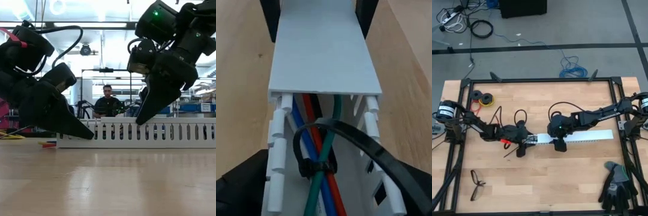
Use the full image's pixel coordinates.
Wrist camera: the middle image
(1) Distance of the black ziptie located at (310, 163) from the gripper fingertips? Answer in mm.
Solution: 8
